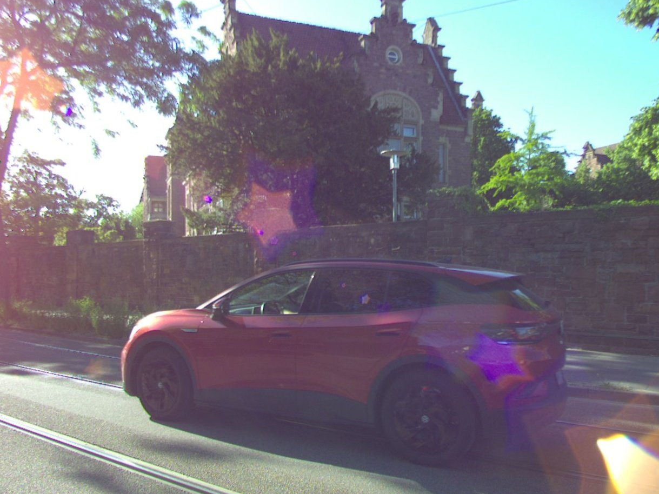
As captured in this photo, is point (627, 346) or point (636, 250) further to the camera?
point (636, 250)

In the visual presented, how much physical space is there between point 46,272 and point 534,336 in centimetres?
2060

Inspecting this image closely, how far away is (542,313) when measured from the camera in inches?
155

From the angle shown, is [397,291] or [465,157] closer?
[397,291]

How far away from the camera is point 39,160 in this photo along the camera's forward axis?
44733mm

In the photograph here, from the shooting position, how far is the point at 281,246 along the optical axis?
13.1m

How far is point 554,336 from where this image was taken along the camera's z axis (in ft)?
12.4

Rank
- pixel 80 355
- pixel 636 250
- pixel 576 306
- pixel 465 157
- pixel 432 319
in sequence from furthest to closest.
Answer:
pixel 465 157, pixel 80 355, pixel 636 250, pixel 432 319, pixel 576 306

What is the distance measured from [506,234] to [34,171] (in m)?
45.3

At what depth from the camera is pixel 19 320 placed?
14.6 metres

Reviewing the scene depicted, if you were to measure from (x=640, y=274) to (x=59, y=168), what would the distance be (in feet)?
153

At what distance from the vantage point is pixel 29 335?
1310 centimetres

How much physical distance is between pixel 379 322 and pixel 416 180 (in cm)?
1617

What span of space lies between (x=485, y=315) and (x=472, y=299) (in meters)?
0.15

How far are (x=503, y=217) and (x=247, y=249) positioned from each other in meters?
6.58

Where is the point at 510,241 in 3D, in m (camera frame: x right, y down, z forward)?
(3.28, -0.09, 9.90)

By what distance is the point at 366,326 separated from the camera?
442 centimetres

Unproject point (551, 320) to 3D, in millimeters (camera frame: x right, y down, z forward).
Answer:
(1561, 503, 3832)

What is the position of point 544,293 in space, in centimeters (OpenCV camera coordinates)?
(158, 34, 401)

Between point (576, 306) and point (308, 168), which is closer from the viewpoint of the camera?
point (576, 306)

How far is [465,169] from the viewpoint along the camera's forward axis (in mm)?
38480

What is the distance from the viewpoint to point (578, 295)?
3964mm

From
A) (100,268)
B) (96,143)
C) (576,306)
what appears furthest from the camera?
(96,143)
